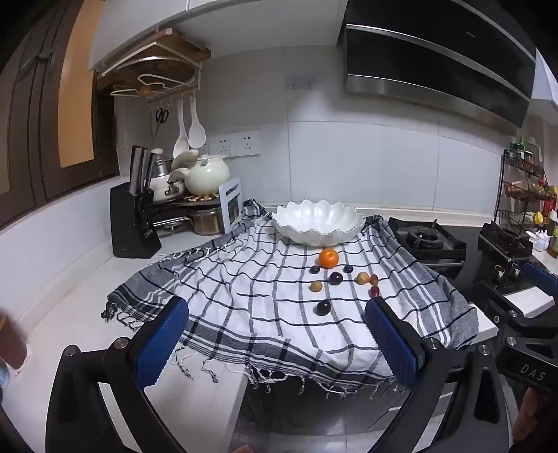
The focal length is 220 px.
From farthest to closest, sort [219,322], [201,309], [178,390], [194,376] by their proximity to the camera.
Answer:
[201,309], [219,322], [194,376], [178,390]

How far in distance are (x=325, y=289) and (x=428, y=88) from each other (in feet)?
2.269

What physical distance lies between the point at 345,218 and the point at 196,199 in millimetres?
483

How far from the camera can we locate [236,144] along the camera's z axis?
2.359 feet

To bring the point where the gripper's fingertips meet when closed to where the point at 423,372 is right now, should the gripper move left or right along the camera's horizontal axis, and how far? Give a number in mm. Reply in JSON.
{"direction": "right", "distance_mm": 52}

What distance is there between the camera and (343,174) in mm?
715

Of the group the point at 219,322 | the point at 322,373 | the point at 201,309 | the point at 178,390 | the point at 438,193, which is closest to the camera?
the point at 178,390

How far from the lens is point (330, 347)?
0.283 meters

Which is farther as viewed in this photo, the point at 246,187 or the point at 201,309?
the point at 246,187

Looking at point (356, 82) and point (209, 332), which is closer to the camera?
point (209, 332)

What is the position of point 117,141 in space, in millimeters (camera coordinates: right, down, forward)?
(-616, -368, 603)

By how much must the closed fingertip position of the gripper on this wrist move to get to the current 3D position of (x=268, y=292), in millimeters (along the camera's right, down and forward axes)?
(-16, 75, 285)

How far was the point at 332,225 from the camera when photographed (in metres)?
0.696

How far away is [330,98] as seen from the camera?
606mm

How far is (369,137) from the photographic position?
643 mm

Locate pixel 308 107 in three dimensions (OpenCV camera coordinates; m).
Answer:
(0.108, -0.441, 0.634)

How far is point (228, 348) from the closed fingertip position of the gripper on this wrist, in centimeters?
21.8

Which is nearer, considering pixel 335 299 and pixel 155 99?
pixel 335 299

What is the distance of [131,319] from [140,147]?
16.00 inches

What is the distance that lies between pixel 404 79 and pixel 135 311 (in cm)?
93.2

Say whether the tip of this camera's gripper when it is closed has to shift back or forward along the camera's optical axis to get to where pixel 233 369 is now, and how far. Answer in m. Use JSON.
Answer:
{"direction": "forward", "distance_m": 0.128}

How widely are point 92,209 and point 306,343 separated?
71.1 centimetres

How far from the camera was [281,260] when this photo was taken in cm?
52.3

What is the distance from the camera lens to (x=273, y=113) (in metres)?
0.658

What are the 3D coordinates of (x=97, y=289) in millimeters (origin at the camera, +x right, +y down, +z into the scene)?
(-476, 140, 410)

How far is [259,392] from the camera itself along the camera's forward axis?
0.973 ft

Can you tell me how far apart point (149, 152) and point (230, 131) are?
328 millimetres
